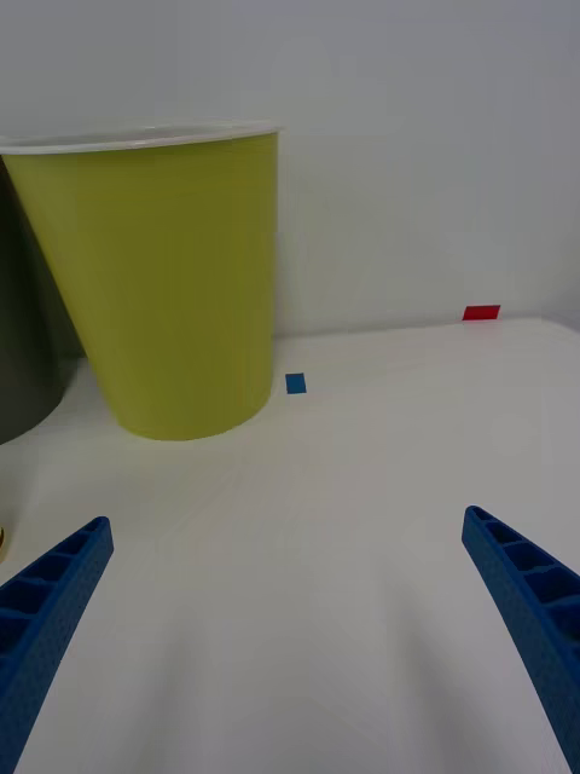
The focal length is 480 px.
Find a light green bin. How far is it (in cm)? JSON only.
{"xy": [168, 278], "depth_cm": 32.3}
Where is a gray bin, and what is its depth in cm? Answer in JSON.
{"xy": [23, 351], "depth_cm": 40.4}
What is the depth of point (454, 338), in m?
0.547
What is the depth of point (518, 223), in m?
0.525
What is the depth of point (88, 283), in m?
0.326
